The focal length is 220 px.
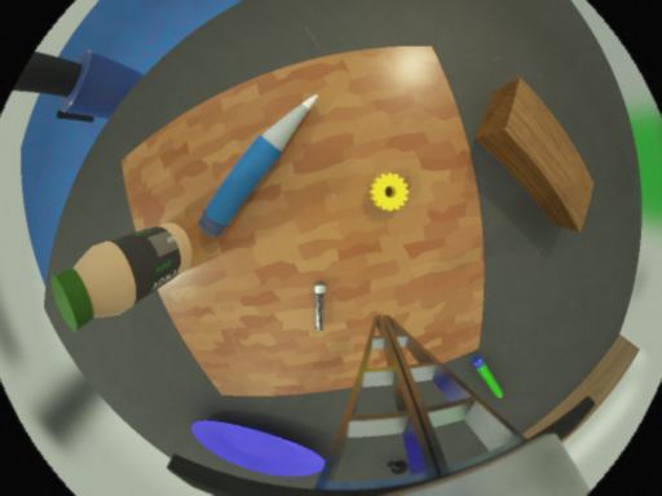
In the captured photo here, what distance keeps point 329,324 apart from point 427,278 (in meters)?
0.080

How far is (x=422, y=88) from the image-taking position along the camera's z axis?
4.50 inches

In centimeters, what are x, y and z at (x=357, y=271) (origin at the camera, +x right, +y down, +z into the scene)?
(1.8, 1.6, 14.8)

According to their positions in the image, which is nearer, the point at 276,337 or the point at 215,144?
the point at 215,144

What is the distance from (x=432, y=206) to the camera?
136 millimetres

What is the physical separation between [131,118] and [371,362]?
313 millimetres

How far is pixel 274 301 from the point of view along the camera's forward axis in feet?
0.511

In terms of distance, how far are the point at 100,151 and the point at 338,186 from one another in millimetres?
257

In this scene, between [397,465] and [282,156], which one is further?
[397,465]

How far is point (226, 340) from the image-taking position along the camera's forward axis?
0.551 feet

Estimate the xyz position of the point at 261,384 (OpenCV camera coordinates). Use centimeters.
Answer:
(-6.8, 13.4, 18.1)

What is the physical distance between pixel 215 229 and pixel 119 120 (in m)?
0.174

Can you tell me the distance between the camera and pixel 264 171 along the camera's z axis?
0.121 m

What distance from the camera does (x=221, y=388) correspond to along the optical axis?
0.188m

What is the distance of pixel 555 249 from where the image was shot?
14.2 cm

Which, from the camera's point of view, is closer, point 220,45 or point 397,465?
point 220,45

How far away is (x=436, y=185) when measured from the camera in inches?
5.19
